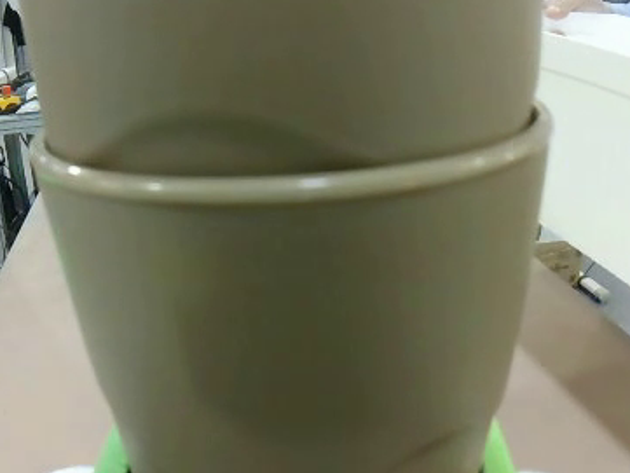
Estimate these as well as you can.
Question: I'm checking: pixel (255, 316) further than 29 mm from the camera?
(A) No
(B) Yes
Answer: B

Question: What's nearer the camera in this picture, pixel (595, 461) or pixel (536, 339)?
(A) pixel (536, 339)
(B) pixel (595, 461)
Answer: B

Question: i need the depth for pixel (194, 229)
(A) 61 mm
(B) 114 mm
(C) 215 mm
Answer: A

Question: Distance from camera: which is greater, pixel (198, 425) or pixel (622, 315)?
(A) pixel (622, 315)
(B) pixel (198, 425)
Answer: A

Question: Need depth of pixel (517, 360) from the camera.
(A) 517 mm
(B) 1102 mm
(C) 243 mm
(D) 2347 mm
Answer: A

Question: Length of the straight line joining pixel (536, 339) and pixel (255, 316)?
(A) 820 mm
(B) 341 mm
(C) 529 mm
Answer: C

